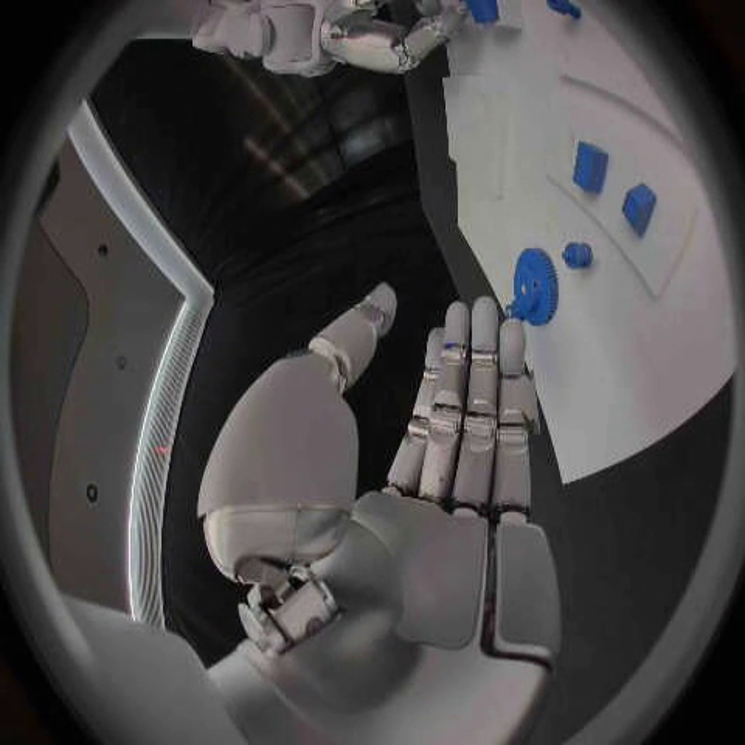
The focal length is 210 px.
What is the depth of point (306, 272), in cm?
110.4
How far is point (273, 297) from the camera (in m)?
1.127
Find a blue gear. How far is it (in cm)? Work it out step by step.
Pixel: (533, 284)
Edge pixels: (532, 325), (539, 249)
Size in the image = sqrt((539 - 532)^2 + (325 - 249)^2) = 76 px
Real size: about 5.9 cm
Depth = focal length * real size / size in the image = 210 * 5.9 / 76 = 16.3 cm
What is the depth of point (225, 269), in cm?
134.0
